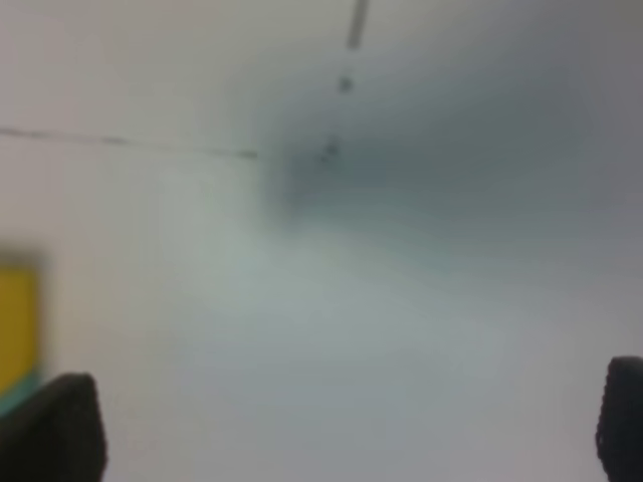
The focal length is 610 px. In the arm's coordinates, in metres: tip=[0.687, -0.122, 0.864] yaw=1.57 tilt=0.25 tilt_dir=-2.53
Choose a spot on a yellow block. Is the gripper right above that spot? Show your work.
Yellow block: at (17, 317)
Spot straight below the gripper: (362, 274)
Offset right in the picture ≈ -0.125 m
Offset up in the picture ≈ -0.018 m
Picture right, in the arm's axes = (cos(yaw), sin(yaw)) = (cos(1.57), sin(1.57)) = (0.001, 1.000)
Picture up, in the arm's axes = (-sin(yaw), cos(yaw)) = (-1.000, 0.001)
Move = offset right · picture right + offset up · picture up = -0.125 · (0.001, 1.000) + (-0.018) · (-1.000, 0.001) = (0.018, -0.125) m
Target = tip + move = (0.687, -0.122) + (0.018, -0.125) = (0.705, -0.247) m
Length of the move = √(0.018² + (-0.125)²) = 0.126 m
Lined up (within 0.02 m)? 0.126 ≥ 0.02, so no
